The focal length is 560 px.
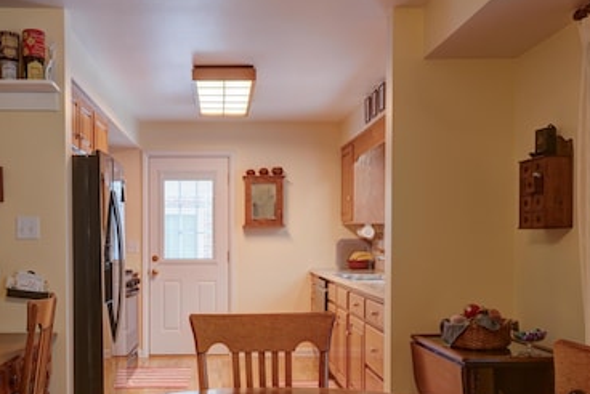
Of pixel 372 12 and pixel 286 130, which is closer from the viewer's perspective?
pixel 372 12

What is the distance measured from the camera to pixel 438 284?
2.97 metres

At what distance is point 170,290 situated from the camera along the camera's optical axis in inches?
215

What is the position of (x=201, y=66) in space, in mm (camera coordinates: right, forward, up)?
(-630, 3800, 862)

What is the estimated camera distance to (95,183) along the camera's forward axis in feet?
9.50

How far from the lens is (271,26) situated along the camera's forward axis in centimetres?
314

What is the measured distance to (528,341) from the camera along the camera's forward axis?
8.55 ft

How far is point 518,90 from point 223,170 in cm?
314

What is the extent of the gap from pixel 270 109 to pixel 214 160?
0.84 m

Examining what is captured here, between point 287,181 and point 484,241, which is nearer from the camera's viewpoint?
point 484,241

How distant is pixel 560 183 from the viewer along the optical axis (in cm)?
257

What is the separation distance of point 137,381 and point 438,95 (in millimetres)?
3215

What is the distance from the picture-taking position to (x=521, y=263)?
2.95 meters

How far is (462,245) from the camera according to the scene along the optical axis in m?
2.99

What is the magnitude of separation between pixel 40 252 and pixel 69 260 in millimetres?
144

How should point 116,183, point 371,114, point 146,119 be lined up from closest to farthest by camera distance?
point 116,183 → point 371,114 → point 146,119

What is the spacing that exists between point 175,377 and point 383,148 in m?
2.54

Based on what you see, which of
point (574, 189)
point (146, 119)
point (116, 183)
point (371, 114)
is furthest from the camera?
point (146, 119)

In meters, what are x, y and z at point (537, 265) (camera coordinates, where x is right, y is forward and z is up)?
(1.17, 2.82, -0.34)

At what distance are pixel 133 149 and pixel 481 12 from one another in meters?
3.88

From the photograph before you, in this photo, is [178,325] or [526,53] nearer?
[526,53]

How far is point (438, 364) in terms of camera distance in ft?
8.51

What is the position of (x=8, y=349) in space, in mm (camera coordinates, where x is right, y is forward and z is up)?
(-1221, 2285, -651)
